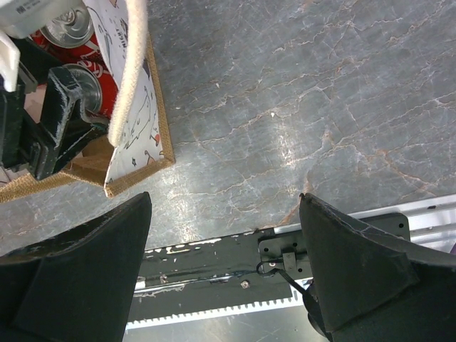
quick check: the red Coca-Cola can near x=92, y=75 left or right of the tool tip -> left
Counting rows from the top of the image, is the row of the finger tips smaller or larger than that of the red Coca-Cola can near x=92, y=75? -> larger
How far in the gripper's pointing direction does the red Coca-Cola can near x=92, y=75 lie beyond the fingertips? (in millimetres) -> 145
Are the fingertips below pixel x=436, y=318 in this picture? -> no
